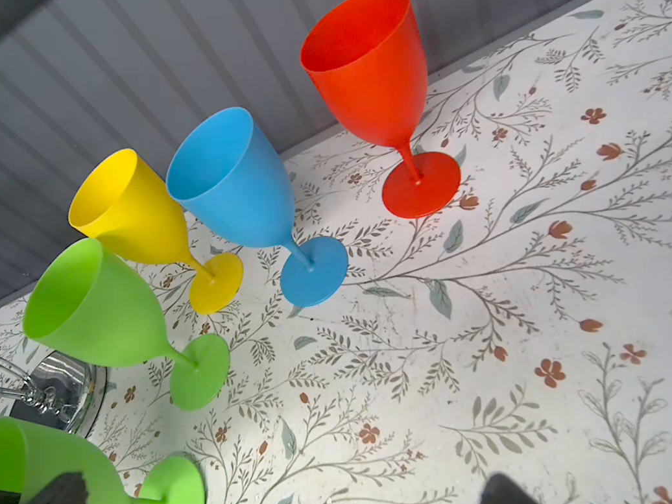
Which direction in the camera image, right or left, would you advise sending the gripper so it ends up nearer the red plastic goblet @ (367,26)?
right
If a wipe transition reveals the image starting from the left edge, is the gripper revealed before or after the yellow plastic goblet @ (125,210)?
after
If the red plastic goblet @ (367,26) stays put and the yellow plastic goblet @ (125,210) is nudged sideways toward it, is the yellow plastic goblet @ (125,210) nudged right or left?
right
